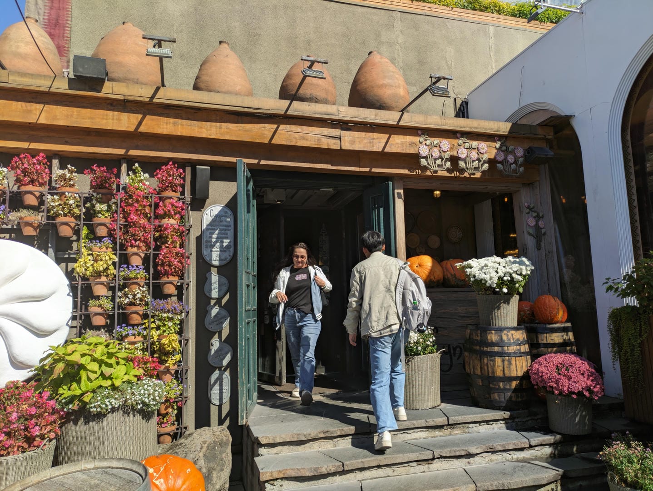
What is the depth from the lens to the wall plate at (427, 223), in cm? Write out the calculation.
Opposite edges: (426, 210), (426, 232)
True size across the line of sight ≈ 32.3 cm
Apparent size = 232 - 210 = 22 px
Focal length ≈ 470 px
Depth = focal length · true size / apparent size = 470 · 32.3 / 22 = 690.0 cm
